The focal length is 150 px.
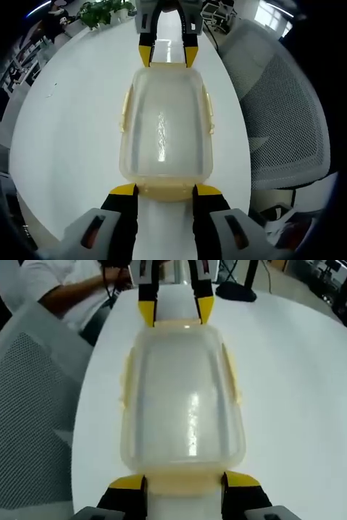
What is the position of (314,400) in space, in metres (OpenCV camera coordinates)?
(0.236, 0.012, 0.178)

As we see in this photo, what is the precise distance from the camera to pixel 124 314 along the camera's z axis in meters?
0.289

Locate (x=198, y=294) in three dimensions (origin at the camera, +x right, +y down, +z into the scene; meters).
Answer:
(0.029, -0.118, 0.162)

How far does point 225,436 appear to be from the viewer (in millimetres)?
167

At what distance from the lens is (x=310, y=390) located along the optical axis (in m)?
0.186

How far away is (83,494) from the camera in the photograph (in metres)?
0.145

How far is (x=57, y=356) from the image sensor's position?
7.72 inches

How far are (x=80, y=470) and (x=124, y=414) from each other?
0.104 metres

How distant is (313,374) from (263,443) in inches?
7.29

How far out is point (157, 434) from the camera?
14.9 cm

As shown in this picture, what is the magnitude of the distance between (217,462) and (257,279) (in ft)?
7.392

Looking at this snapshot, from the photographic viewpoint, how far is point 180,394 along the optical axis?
0.557 ft

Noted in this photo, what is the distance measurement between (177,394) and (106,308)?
553mm

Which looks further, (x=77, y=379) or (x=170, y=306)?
(x=170, y=306)

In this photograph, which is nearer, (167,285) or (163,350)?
(163,350)

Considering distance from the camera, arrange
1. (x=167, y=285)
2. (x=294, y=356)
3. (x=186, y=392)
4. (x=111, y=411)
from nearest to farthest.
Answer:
(x=186, y=392), (x=111, y=411), (x=294, y=356), (x=167, y=285)

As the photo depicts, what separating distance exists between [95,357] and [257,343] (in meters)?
0.284

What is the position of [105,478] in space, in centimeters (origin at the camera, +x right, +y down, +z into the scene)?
(-8.8, 10.8, 15.6)

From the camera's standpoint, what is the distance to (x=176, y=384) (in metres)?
0.178

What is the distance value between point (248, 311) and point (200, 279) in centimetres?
19.1

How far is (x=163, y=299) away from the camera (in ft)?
0.997

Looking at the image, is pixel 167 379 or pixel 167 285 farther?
pixel 167 285

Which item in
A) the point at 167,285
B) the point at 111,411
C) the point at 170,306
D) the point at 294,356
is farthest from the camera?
the point at 167,285
